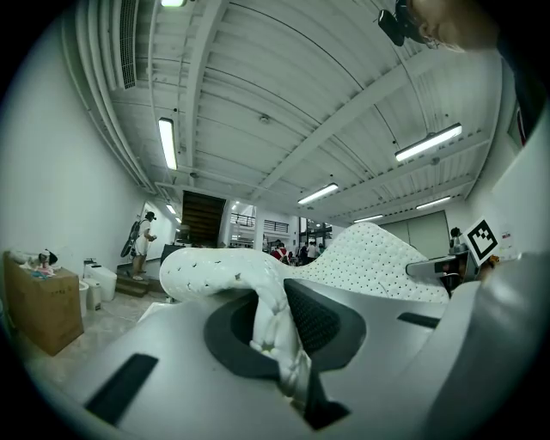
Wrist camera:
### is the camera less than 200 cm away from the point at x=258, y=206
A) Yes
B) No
B) No

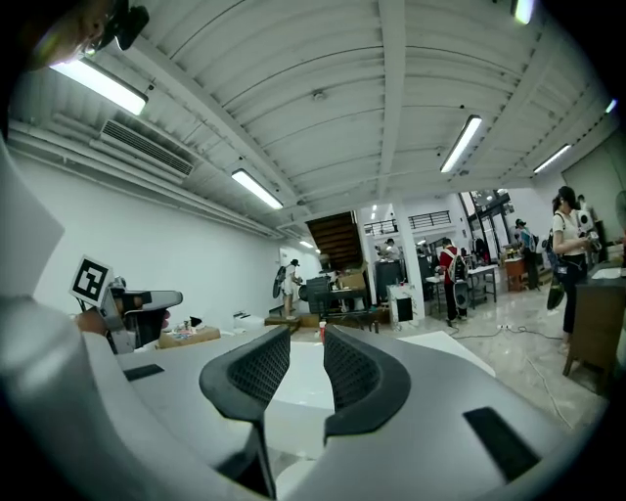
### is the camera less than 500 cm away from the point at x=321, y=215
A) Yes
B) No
A) Yes

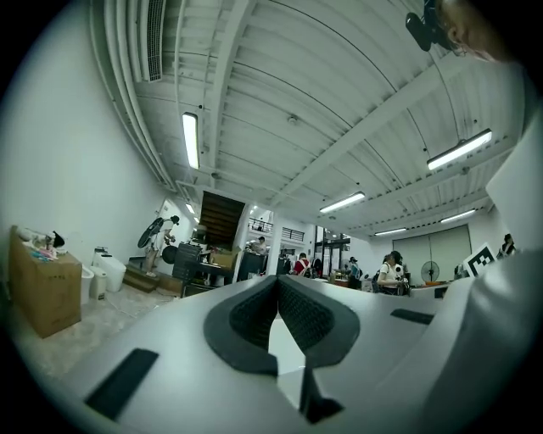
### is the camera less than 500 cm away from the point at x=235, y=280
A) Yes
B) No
A) Yes

